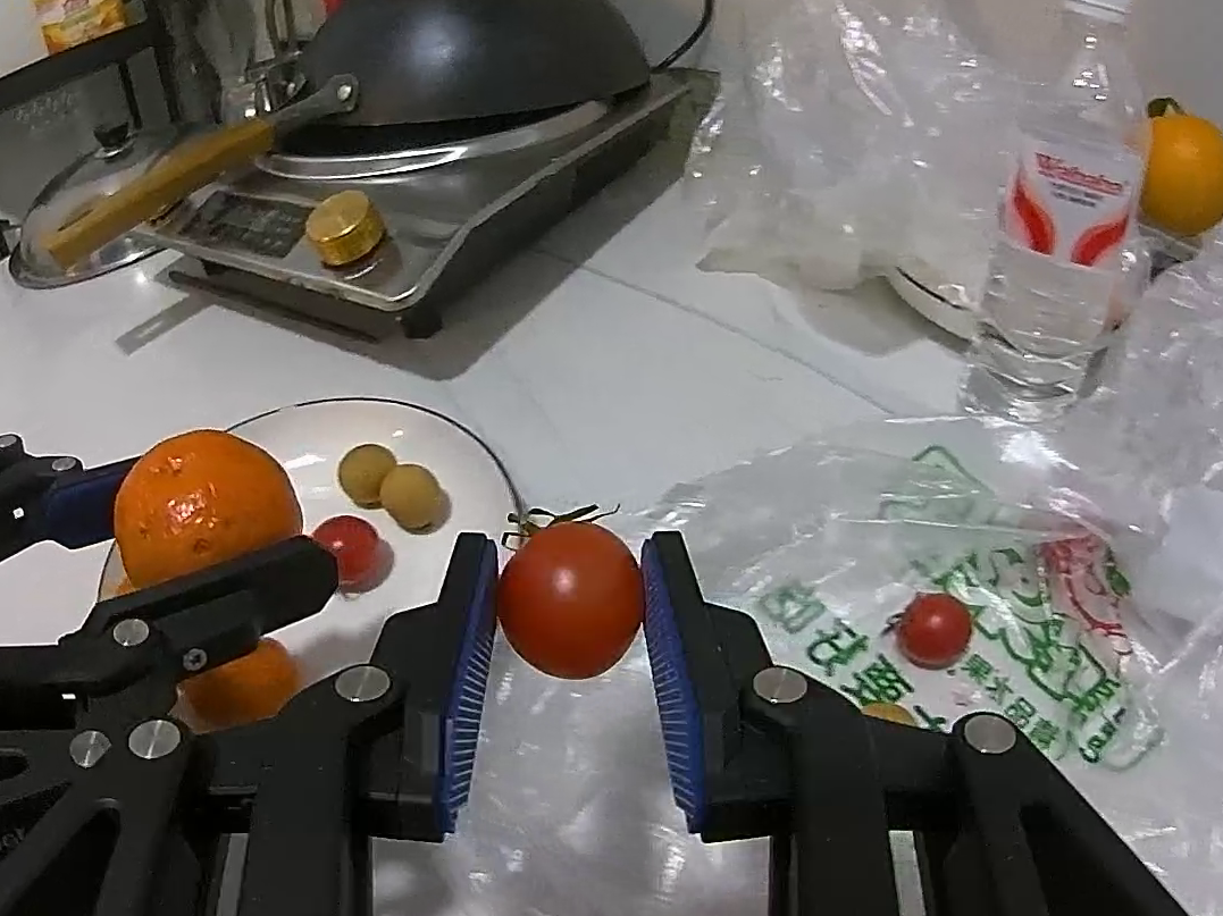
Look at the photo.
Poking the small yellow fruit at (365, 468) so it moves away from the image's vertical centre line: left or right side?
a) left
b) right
b
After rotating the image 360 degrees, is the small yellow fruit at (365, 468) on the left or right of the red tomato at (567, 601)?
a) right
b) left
b
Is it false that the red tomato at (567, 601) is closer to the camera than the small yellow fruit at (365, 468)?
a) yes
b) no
b
